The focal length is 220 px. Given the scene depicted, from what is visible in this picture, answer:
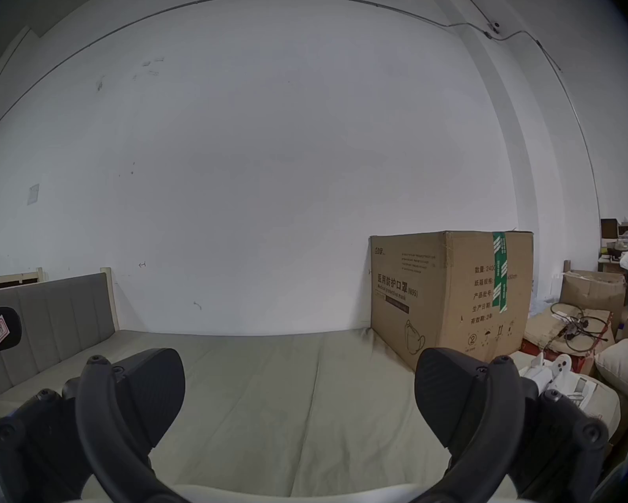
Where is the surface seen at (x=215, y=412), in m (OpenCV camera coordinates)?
(-0.264, 0.451, 0.479)

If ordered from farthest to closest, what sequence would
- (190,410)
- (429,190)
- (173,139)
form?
(429,190)
(173,139)
(190,410)

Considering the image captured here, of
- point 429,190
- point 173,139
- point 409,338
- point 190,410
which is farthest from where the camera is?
point 429,190

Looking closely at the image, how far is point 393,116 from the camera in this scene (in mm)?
1173

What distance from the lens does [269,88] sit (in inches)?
42.20

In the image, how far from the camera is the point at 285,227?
1112 mm

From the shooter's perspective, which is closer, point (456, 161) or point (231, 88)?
point (231, 88)

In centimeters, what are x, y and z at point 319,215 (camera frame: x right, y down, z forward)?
(3.1, -18.6, 113.6)

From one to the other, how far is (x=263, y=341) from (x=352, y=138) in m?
1.18

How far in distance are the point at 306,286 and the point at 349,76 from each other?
1.31 meters

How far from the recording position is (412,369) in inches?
27.57

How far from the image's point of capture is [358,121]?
3.763 ft

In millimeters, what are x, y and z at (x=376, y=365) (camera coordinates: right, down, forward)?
(243, 428, 761)

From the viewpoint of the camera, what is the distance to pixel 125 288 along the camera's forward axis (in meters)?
0.98

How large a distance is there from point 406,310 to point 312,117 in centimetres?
108.4

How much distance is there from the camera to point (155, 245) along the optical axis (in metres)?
1.01

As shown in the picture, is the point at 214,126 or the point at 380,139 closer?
the point at 214,126

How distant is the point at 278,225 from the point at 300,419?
0.86m

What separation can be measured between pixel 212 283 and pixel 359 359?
0.79m

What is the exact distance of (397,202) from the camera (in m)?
1.19

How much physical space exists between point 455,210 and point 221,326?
1.55 meters

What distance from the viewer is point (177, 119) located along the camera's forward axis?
1.00m

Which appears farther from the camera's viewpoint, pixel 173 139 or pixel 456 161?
pixel 456 161
